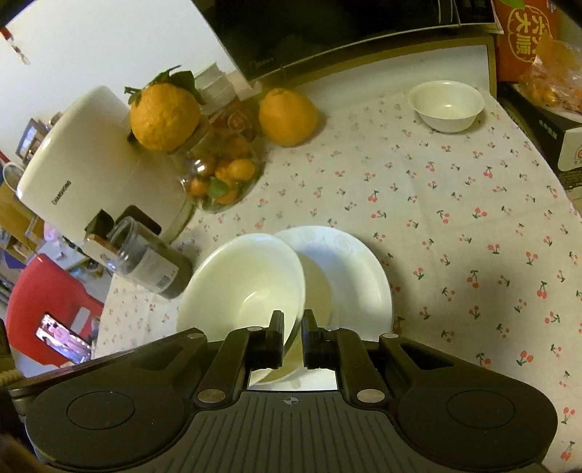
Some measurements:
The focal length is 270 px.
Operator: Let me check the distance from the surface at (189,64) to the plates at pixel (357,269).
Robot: 51.7 centimetres or so.
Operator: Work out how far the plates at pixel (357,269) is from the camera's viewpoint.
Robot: It's roughly 23.1 centimetres from the lens.
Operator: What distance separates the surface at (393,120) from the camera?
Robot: The camera is 36.7 centimetres from the surface at (393,120).
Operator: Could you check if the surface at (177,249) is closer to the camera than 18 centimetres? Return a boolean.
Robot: False
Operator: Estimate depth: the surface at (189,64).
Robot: Depth: 42.8 centimetres.
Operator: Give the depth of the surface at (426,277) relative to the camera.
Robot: That's 23.5 centimetres.
